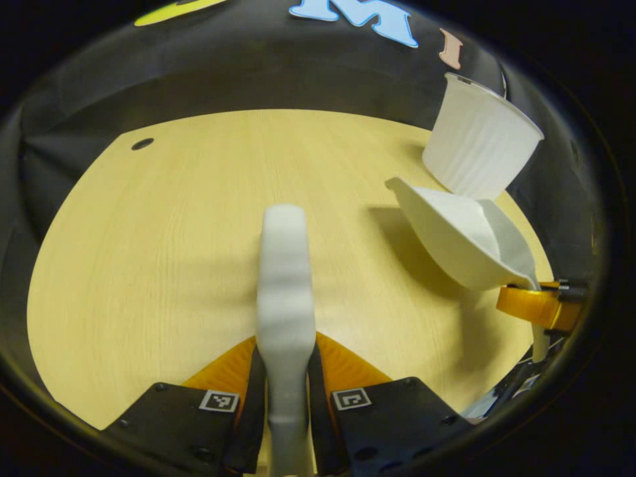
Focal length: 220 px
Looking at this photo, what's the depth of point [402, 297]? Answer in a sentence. Its depth is about 0.223 m.
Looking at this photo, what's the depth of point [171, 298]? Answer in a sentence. Its depth is about 0.169 m.
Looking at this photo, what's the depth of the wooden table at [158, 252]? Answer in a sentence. Its depth is about 0.194 m.
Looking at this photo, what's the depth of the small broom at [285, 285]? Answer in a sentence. Its depth is about 0.126 m.
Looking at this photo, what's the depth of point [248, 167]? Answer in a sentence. Its depth is about 0.301 m.
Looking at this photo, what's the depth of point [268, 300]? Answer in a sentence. Its depth is about 0.119 m.
